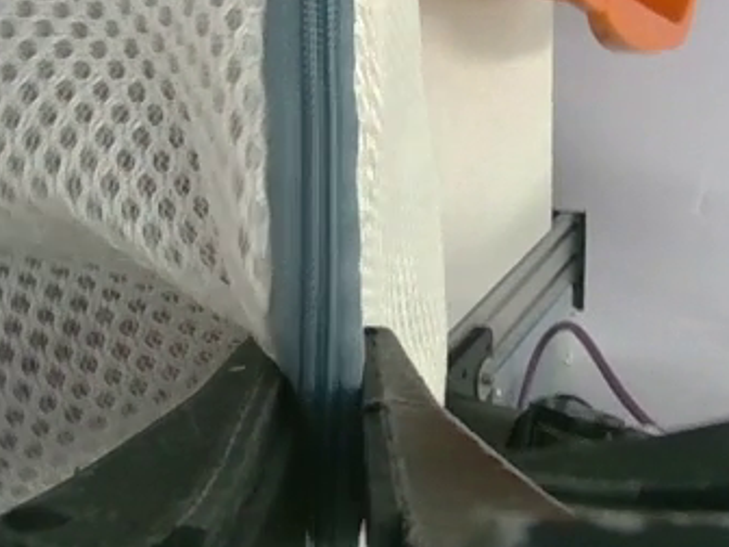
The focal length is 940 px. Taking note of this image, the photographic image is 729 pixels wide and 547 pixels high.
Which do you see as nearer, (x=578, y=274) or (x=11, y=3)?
(x=11, y=3)

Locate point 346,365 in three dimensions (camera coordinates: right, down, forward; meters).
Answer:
(-0.002, 0.012, 0.125)

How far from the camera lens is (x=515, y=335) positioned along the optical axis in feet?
2.340

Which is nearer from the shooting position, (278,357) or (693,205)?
(278,357)

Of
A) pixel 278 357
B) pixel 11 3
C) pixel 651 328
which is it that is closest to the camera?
pixel 278 357

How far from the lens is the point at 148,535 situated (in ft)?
0.228

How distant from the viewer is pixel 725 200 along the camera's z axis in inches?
29.56

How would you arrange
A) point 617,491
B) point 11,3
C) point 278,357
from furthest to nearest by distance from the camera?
point 617,491, point 11,3, point 278,357

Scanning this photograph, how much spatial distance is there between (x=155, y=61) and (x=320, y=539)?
71 mm

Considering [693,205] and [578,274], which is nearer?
[693,205]

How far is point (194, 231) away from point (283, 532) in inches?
1.84

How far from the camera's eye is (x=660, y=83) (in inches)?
29.26

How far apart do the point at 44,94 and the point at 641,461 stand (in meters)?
0.201

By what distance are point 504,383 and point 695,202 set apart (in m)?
0.223

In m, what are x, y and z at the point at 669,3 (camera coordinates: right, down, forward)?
(0.201, -0.178, 0.610)

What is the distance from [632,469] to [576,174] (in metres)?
0.567

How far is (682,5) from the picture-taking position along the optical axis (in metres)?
0.606

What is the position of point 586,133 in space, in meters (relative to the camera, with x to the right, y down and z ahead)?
(0.188, -0.119, 0.791)

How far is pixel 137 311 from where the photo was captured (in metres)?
0.151

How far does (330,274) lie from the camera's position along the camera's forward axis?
0.418 feet

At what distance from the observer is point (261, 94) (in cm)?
13.0

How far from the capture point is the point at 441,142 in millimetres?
554

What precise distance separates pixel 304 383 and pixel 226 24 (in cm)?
5.2
